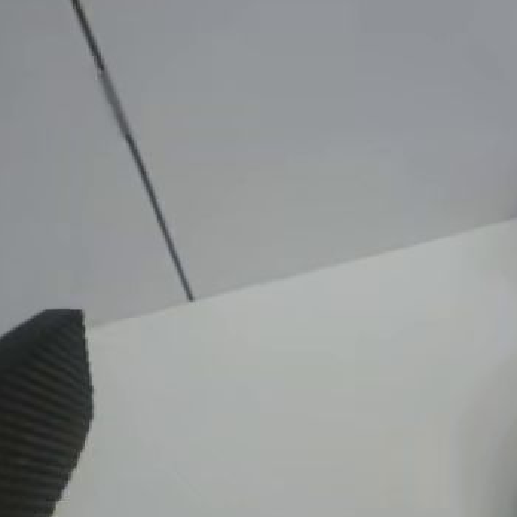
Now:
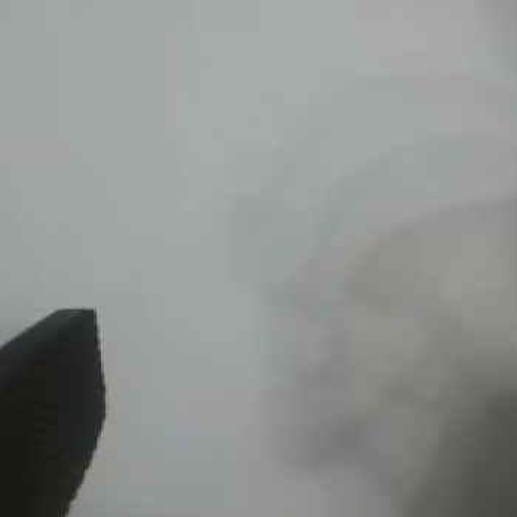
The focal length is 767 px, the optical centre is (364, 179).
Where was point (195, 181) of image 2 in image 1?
out of view
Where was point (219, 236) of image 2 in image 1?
out of view
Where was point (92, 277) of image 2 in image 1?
out of view
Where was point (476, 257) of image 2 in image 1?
out of view
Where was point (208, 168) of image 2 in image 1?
out of view
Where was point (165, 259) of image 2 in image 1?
out of view
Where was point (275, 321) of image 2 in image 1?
out of view
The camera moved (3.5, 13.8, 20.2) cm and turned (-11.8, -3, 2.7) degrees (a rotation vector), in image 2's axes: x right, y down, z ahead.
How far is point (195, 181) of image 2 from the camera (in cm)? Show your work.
Match in image 1: out of view, so can't triangulate
Estimated depth: about 20.4 cm
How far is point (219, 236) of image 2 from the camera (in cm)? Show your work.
Match in image 1: out of view, so can't triangulate
Estimated depth: about 19.1 cm
